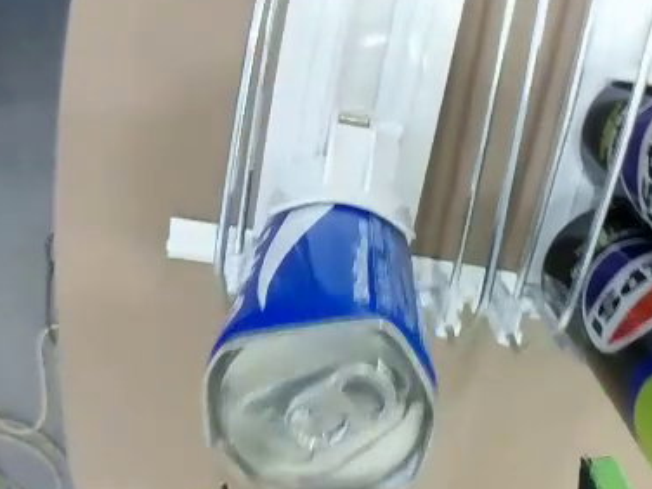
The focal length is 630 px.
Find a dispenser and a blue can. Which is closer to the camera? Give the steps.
Dispenser: at (378, 39), depth ≈ 22.4 cm
Blue can: at (323, 352), depth ≈ 12.5 cm
Depths: 12.5 < 22.4
Answer: blue can
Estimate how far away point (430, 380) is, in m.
0.13
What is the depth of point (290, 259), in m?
0.15
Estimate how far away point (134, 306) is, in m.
0.27
